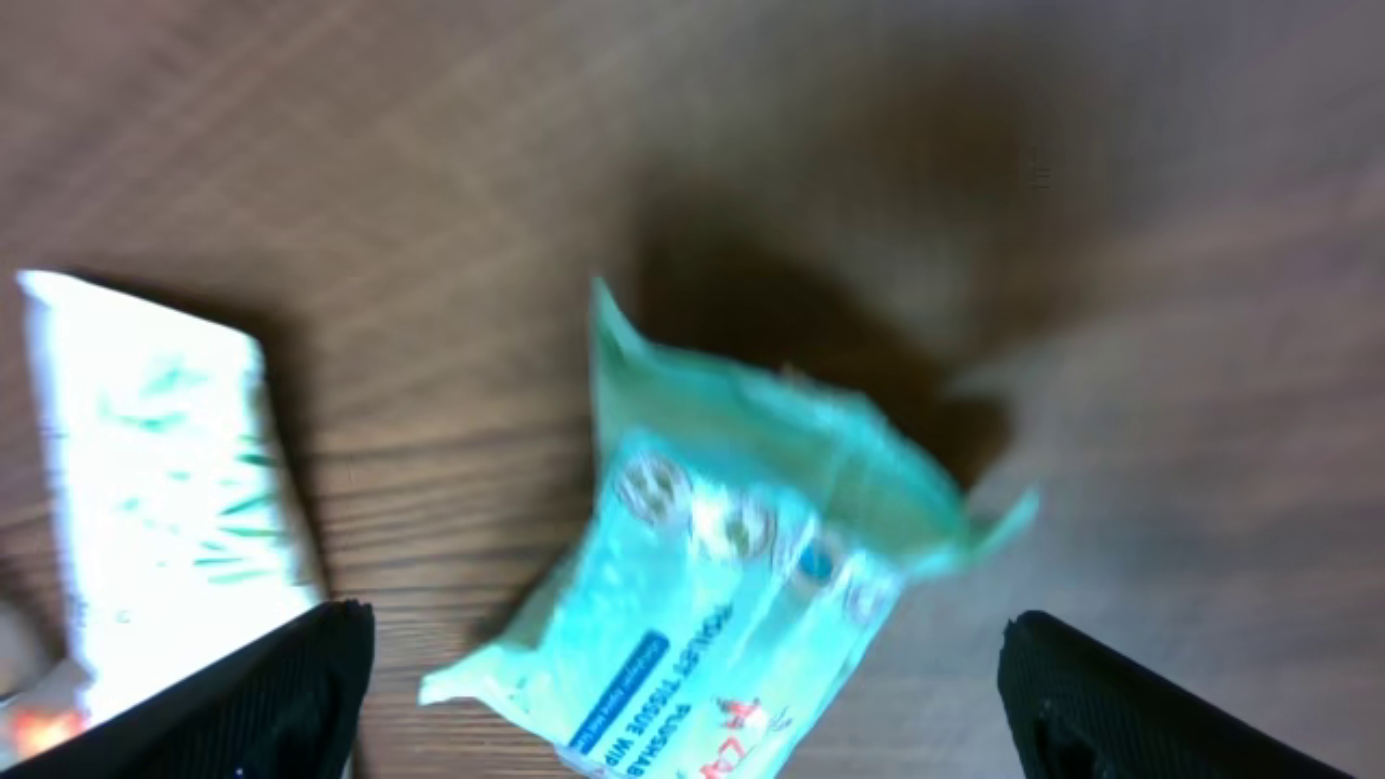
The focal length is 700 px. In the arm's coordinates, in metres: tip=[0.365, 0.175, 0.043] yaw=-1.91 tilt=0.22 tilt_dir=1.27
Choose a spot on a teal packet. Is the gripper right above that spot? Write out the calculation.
Teal packet: pixel (671, 661)
Spot straight below the gripper: (715, 544)
Gap right in the picture ≈ -0.007 m
Gap up in the picture ≈ -0.028 m
Picture right, in the arm's axes = (cos(yaw), sin(yaw)) = (cos(-1.91), sin(-1.91)) = (-0.333, -0.943)
Picture up, in the arm's axes = (-sin(yaw), cos(yaw)) = (0.943, -0.333)
Move = gap right * picture right + gap up * picture up = -0.007 * (-0.333, -0.943) + (-0.028) * (0.943, -0.333) = (-0.024, 0.016) m
New position = tip + move = (0.365, 0.175) + (-0.024, 0.016) = (0.341, 0.191) m
Distance to move = sqrt((-0.024)^2 + 0.016^2) = 0.029 m
Lined up (within 0.02 m)? 0.029 >= 0.02, so no
